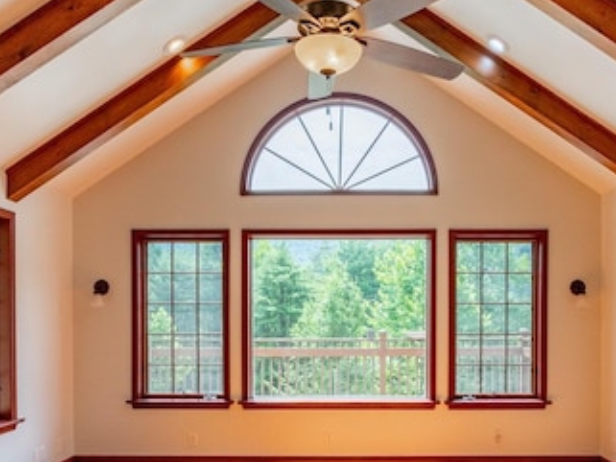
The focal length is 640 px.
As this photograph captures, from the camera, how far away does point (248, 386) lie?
5.59m

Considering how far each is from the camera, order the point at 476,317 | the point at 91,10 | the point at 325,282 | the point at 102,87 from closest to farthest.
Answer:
the point at 91,10, the point at 102,87, the point at 476,317, the point at 325,282

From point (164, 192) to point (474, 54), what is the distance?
285 centimetres

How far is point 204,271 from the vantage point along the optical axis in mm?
5795

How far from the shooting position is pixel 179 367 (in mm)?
5751

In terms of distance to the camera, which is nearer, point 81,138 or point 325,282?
point 81,138

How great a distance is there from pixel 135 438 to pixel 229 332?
1.23 metres

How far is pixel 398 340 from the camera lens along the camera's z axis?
6.83 meters

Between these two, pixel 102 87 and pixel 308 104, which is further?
pixel 308 104

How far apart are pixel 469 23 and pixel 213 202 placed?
2598 millimetres

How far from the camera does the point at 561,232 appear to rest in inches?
218

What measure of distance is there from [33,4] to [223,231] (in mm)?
2527

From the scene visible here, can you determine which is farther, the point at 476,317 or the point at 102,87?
the point at 476,317

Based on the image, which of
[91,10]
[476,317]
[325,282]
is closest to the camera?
[91,10]

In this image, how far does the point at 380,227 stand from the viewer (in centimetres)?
565

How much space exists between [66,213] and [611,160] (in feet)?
14.6

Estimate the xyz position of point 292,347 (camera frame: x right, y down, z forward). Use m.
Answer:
(-0.15, 1.23, 6.66)

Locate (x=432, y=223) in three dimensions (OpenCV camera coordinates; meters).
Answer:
(1.11, -0.06, 5.63)

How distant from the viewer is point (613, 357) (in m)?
5.24

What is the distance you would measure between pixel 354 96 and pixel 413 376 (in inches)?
112

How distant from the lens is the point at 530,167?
221 inches

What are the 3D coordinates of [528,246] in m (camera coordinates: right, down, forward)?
(1.98, 0.14, 5.64)

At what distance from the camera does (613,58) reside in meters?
3.62
